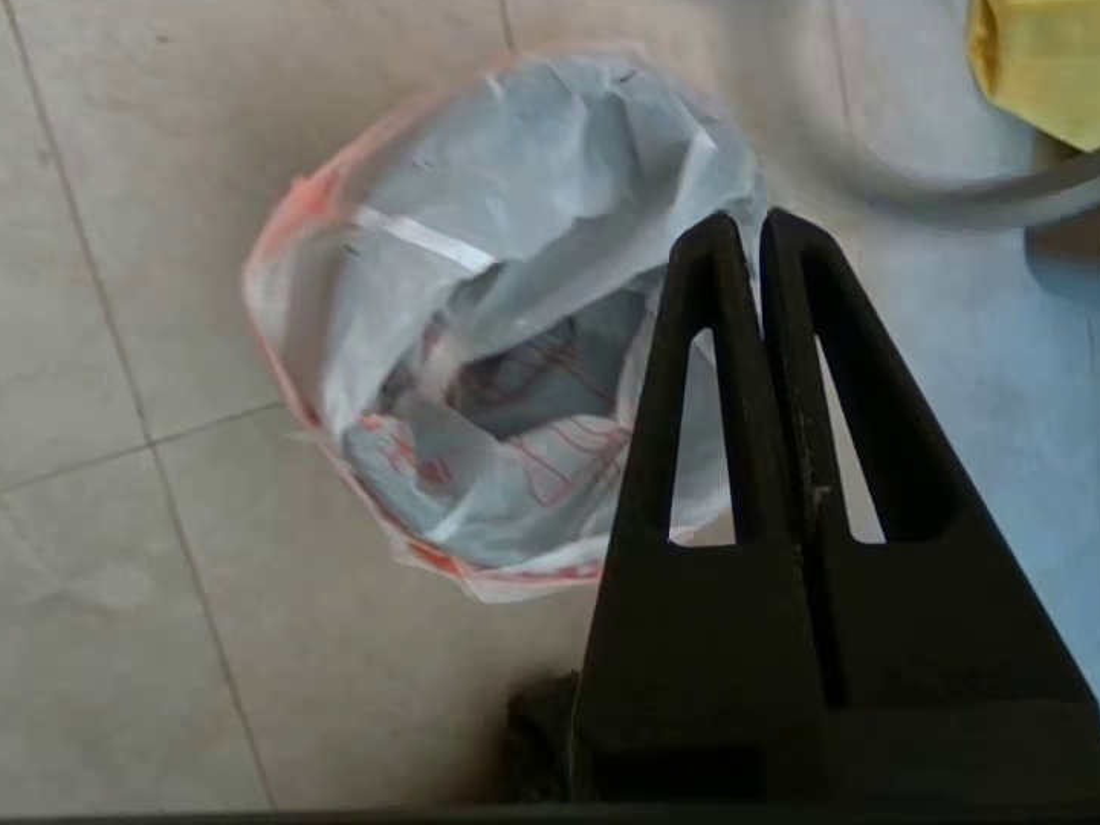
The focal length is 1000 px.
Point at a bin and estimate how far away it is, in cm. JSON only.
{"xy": [524, 342], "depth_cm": 60.8}
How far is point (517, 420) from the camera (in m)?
0.611
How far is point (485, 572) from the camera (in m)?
0.488
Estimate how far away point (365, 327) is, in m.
0.430
